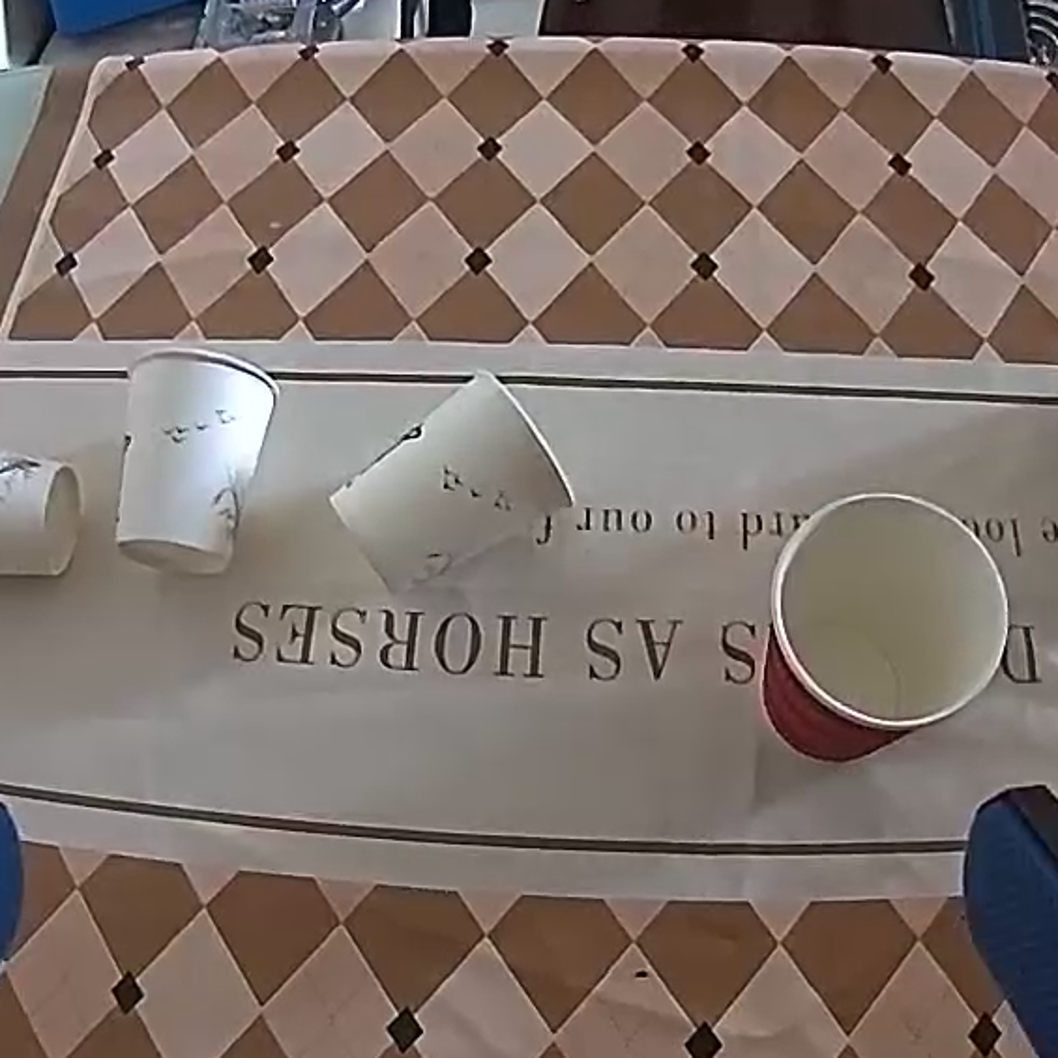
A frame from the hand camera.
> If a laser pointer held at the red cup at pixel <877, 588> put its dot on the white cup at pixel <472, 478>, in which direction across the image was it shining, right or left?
left
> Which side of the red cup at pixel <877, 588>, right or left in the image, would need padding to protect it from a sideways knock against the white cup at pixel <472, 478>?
left
